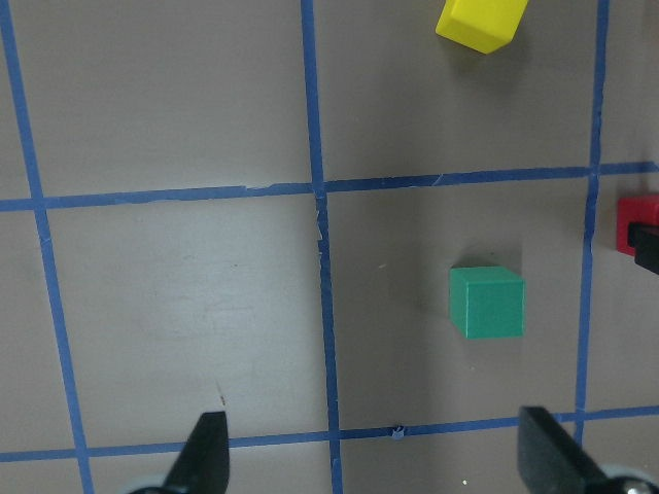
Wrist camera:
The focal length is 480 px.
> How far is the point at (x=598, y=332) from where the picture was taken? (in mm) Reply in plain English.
In camera coordinates, the point at (x=598, y=332) has a depth of 452 millimeters.
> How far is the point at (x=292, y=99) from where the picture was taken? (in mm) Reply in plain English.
In camera coordinates, the point at (x=292, y=99) has a depth of 399 millimeters.
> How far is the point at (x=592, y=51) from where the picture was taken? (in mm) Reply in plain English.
In camera coordinates, the point at (x=592, y=51) has a depth of 400 millimeters.
